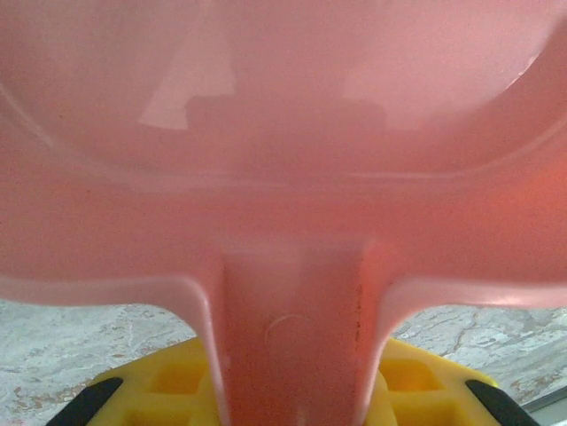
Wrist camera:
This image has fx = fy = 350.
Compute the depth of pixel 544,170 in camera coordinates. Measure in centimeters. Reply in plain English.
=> I'd estimate 6.7cm.
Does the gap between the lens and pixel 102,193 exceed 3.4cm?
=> yes
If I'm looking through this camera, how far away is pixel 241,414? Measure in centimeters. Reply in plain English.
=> It's roughly 6.2cm from the lens.
